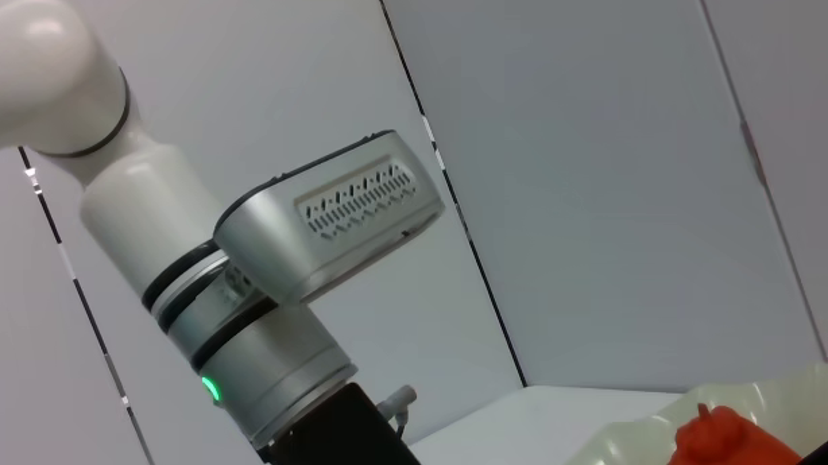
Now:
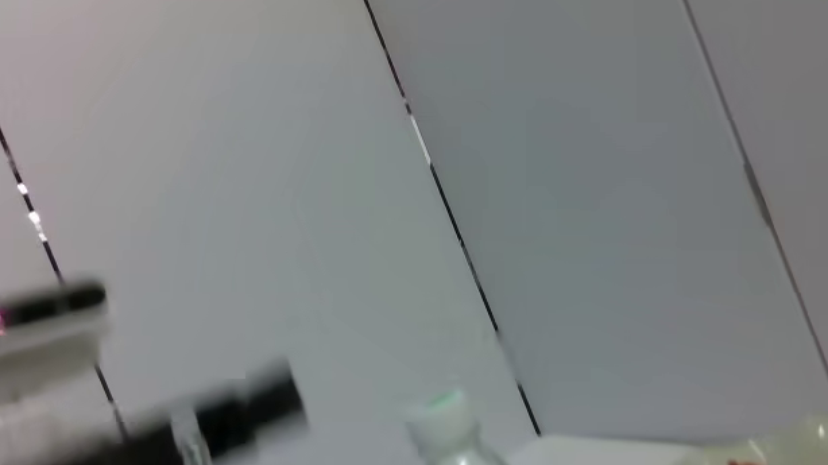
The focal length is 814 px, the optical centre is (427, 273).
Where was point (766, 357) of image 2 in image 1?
[748, 314]
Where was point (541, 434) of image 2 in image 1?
[527, 385]
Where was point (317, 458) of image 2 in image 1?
hidden
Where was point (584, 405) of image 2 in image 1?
[569, 356]
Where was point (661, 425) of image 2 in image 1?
[642, 377]
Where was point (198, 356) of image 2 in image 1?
hidden
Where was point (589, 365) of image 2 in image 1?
[576, 317]
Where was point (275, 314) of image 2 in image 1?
hidden
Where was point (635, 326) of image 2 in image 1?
[623, 280]
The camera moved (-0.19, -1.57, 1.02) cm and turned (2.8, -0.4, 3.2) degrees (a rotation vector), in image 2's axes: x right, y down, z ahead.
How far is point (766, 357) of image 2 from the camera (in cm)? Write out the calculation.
Same point in image 1: (748, 314)
Lens distortion: small
With the camera's turn undone = (748, 314) rotated by (-2.8, 0.4, -3.2) degrees = (759, 336)
Shift in y = 336 − 357 = -21 px
Pixels from centre = 336 − 273 = 63 px
Depth = (focal length × move down − pixels from centre × move ahead) / shift = (814 × (-1.57) − 63 × 1.02) / (-21) = (-1277.98 − 64.26) / (-21) = -1342.24 / (-21) = 63.9 cm
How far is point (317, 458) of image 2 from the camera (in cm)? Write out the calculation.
Same point in image 1: hidden, so can't triangulate
Estimated depth ≈ 86.3 cm
